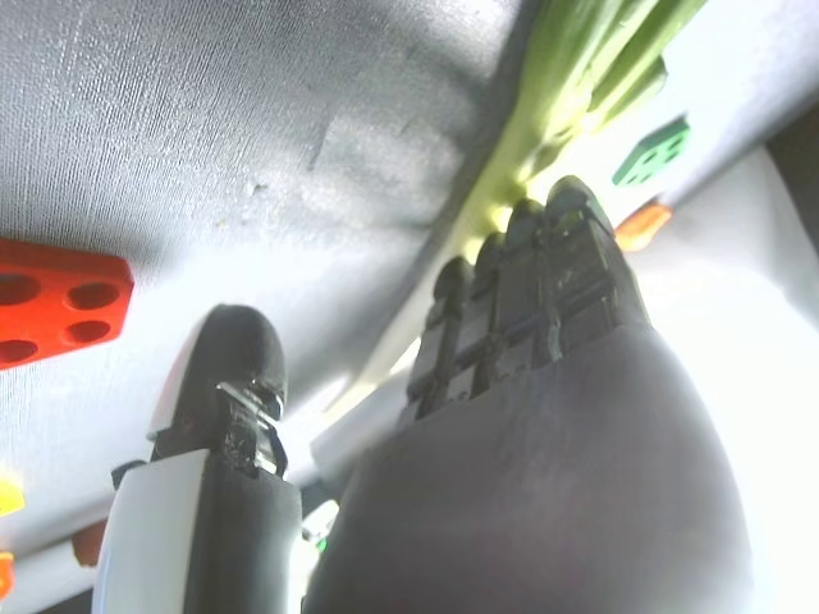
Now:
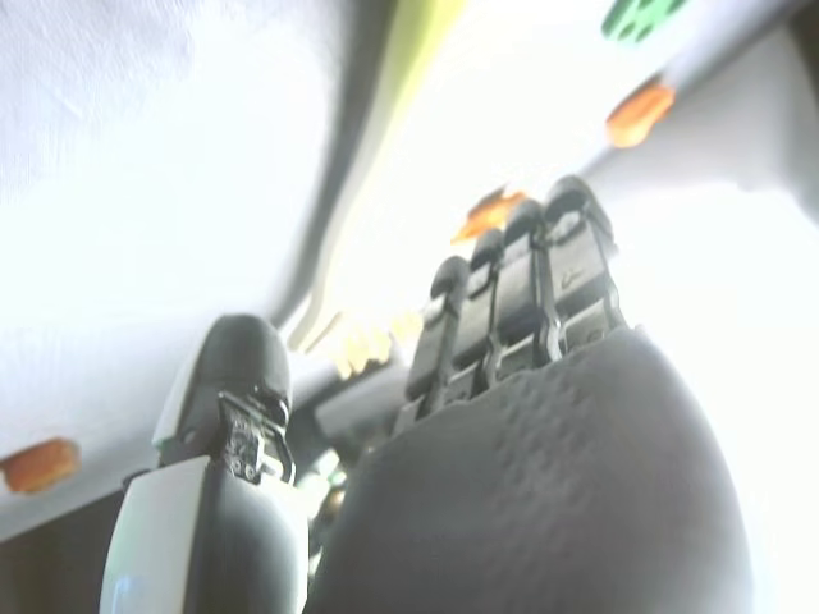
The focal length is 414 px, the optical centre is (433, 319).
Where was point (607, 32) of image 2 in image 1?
[616, 182]
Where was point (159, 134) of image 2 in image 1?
[297, 285]
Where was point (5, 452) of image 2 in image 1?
[77, 526]
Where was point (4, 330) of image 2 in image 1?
[133, 425]
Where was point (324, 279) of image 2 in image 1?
[378, 369]
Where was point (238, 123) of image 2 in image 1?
[349, 272]
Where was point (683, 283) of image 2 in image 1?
[693, 362]
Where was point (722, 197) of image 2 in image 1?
[721, 288]
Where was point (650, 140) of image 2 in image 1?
[653, 238]
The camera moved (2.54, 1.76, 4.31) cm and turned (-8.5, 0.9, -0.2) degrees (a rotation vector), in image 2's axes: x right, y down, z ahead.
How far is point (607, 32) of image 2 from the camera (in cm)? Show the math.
In image 1: (616, 182)
Lens distortion: small
Corrected for the turn = (616, 182) rotated by (8.5, -0.9, 0.2) degrees = (620, 112)
Shift in y = 112 - 32 = 80 px
Pixels from centre = 112 - 319 = -207 px
Depth = (focal length · move down - pixels from centre · move ahead) / shift = (414 · 1.76 - (-207) · 4.31) / 80 = (728.64 - (-892.17)) / 80 = 1620.81 / 80 = 20.3 cm
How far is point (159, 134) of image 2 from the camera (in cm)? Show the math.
In image 1: (297, 285)
Lens distortion: small
Corrected for the turn = (297, 285) rotated by (8.5, -0.9, 0.2) degrees = (287, 221)
Shift in x = 287 - 159 = 128 px
Pixels from centre = 287 - 433 = -146 px
Depth = (focal length · move right - pixels from centre · move ahead) / shift = (414 · 2.54 - (-146) · 4.31) / 128 = (1051.56 - (-629.26)) / 128 = 1680.82 / 128 = 13.1 cm
